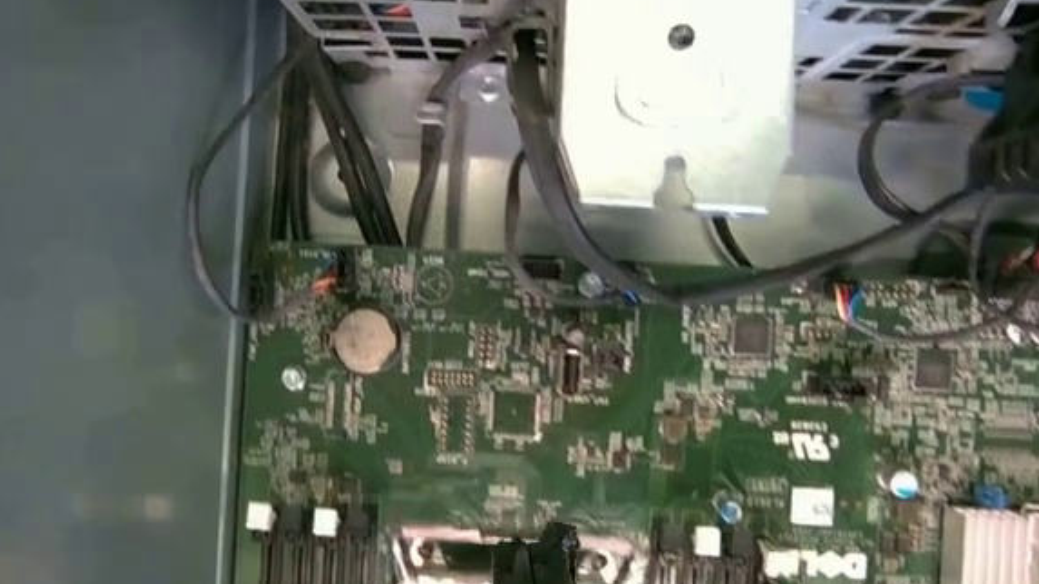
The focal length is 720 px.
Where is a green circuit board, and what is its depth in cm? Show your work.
Location: (624, 423)
Edges: (250, 348), (942, 510)
Span in pixels = √((942 - 250)² + (510 - 348)²) = 711 px
Actual span ≈ 23.1 cm
Depth = focal length × actual span / span in pixels = 720 × 23.1 / 711 = 23.4 cm
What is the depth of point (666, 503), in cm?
23.2
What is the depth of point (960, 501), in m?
0.228
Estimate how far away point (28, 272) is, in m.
0.134
